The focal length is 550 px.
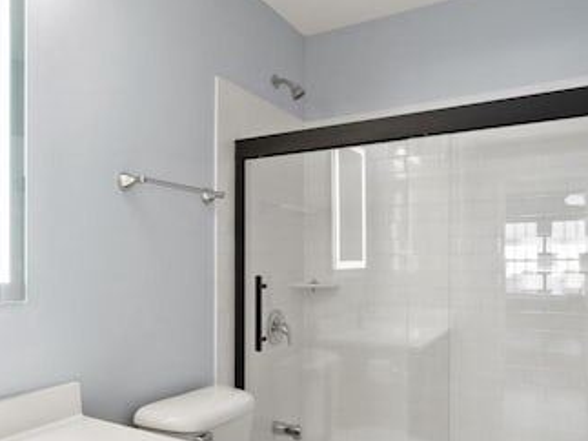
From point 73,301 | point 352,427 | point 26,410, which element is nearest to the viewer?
point 26,410

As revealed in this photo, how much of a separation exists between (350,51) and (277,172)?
91 centimetres

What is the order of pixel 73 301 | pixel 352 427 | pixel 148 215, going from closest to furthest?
1. pixel 73 301
2. pixel 148 215
3. pixel 352 427

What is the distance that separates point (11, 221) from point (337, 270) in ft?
5.44

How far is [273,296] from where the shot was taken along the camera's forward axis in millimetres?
2390

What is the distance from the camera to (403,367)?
97.4 inches

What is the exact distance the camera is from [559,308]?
8.20ft

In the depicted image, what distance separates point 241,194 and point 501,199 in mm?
1114

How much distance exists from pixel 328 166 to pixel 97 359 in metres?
1.35

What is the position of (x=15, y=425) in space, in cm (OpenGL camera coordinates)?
(-64, -47, -113)

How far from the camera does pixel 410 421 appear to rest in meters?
2.42

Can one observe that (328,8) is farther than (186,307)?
Yes

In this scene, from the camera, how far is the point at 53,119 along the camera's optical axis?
1366 millimetres

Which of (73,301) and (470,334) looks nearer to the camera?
(73,301)

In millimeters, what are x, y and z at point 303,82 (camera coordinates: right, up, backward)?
(21, 702, -2971)

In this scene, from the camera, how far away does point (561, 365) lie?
2480 millimetres

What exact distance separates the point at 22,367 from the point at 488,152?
6.79ft

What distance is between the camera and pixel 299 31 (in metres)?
2.93

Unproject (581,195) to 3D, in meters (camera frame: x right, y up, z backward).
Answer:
(1.12, 0.08, -2.50)

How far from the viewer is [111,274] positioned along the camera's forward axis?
1.53 metres

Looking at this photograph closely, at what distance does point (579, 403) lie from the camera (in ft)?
8.00

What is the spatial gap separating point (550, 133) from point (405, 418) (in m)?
1.32

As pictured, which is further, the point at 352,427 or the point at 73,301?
the point at 352,427
